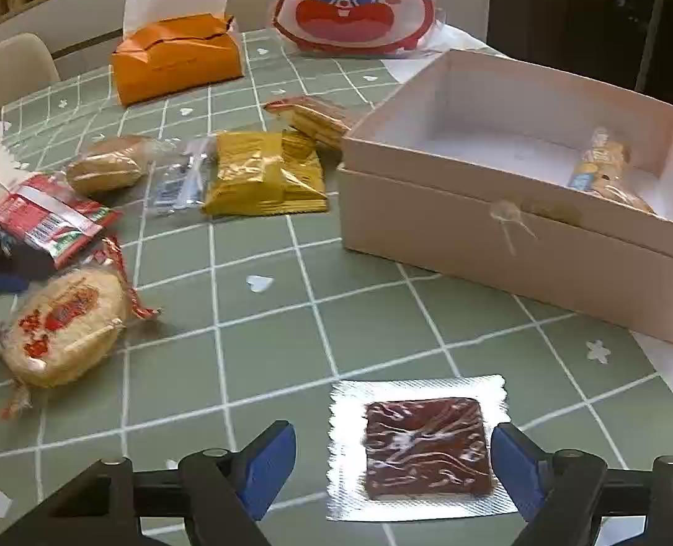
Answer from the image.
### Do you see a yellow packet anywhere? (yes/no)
yes

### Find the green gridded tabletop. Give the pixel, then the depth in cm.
[385, 299], 23.3 centimetres

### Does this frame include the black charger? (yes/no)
no

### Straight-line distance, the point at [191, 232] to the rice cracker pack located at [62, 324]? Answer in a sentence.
A straight line from the point at [191, 232] to the rice cracker pack located at [62, 324] would be 10.9 centimetres long.

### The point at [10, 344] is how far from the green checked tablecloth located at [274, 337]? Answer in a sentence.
distance from the green checked tablecloth located at [274, 337] to the point at [10, 344] is roughly 14.9 centimetres

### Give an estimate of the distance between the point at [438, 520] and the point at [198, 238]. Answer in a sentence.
Measured point to point, the point at [438, 520] and the point at [198, 238] are 21.9 centimetres apart.

